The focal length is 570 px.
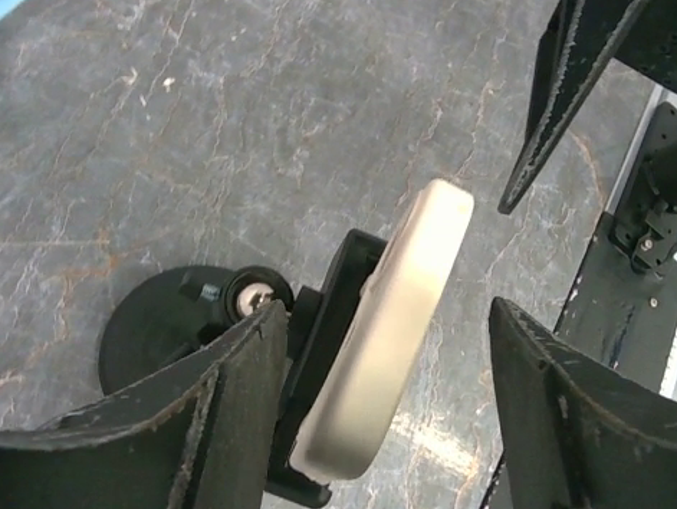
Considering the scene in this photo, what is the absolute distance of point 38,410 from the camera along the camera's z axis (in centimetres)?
32.7

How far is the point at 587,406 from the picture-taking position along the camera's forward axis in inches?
3.05

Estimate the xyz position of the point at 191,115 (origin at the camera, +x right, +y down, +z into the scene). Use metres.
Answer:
(-0.102, -0.098, 0.403)

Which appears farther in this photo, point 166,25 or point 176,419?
point 166,25

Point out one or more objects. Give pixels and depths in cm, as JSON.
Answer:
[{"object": "phone", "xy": [400, 309], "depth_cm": 12.2}]

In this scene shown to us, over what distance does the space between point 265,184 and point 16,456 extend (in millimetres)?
367

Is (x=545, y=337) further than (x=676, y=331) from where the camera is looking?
No

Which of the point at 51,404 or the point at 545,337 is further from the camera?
the point at 51,404

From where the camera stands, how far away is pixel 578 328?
45.8 centimetres

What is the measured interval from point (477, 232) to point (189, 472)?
1.308ft

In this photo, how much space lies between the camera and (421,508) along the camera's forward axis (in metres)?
0.38

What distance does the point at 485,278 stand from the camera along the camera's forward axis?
0.44 metres

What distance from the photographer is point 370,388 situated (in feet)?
0.39

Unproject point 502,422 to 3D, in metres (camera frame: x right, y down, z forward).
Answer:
(0.038, 0.039, 0.129)

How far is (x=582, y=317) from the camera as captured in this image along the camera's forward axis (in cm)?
46.3

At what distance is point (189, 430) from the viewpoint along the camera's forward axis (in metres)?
0.08

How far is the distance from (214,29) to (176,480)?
40.9 cm

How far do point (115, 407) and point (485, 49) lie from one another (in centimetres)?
50.8
